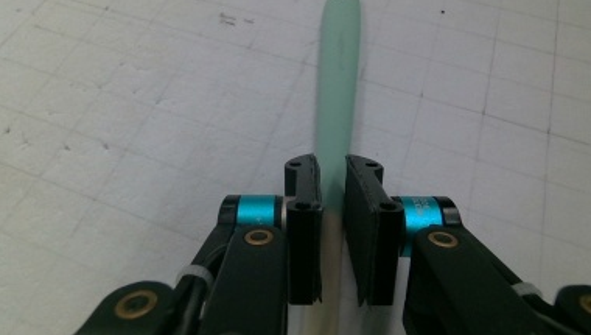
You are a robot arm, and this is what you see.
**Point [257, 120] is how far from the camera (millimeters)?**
128 mm or so.

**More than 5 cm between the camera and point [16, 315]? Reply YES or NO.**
YES

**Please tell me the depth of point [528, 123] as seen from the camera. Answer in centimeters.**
12.5 cm from the camera.

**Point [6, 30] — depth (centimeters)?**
Looks like 15.0 cm.

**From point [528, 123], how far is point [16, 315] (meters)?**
Roughly 0.183 m in a straight line.

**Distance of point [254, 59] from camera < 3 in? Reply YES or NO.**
NO

